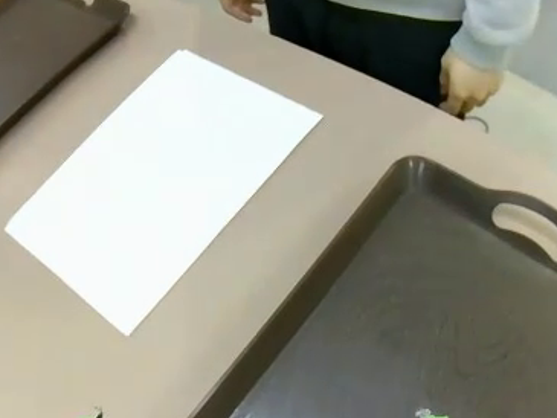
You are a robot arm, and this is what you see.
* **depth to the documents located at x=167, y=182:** 56.2 centimeters.
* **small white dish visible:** 0.
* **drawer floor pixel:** Drawer floor not found.
